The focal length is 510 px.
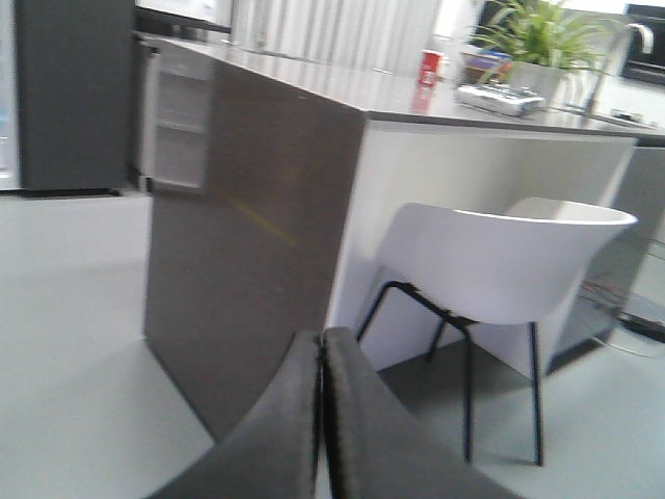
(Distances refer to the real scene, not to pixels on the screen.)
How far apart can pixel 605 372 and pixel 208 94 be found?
1.869 meters

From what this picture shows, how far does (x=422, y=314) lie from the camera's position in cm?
173.0

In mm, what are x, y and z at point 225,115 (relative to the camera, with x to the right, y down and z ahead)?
(-204, -244, 1131)

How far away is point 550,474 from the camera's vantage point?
146.5 cm

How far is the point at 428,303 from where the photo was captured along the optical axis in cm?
137.8

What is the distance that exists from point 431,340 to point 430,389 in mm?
192

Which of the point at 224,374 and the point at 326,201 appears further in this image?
the point at 224,374

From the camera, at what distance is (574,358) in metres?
2.120

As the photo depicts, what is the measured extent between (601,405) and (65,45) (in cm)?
265.4

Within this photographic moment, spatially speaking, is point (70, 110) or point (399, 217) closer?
point (399, 217)

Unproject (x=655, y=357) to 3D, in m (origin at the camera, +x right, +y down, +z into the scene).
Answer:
(1.475, 0.570, 2.270)

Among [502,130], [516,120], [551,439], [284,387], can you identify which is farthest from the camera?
[551,439]

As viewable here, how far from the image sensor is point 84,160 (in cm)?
261.3

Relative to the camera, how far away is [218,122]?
1159mm

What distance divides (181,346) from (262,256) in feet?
1.702

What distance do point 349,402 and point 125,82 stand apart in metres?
2.788

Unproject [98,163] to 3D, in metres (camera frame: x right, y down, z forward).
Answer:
(-1.135, -0.327, 2.663)

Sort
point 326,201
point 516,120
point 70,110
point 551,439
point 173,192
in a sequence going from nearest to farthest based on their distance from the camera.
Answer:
1. point 326,201
2. point 516,120
3. point 173,192
4. point 551,439
5. point 70,110

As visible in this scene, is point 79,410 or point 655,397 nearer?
point 79,410

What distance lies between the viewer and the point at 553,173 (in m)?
1.583

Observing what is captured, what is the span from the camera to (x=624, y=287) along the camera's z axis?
2.133m

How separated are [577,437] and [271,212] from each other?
1.298m

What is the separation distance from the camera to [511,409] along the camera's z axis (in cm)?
172.3
